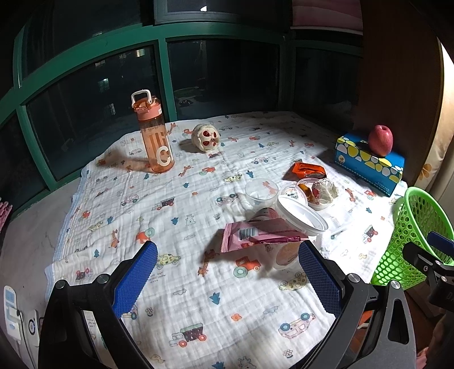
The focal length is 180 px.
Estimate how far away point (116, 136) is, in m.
0.565
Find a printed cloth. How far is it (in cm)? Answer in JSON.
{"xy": [237, 312], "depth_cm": 20.7}
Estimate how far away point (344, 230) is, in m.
0.288
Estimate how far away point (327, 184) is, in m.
0.316
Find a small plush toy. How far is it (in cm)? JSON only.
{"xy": [205, 136], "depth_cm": 50.8}
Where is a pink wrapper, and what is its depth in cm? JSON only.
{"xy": [240, 235], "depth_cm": 25.8}
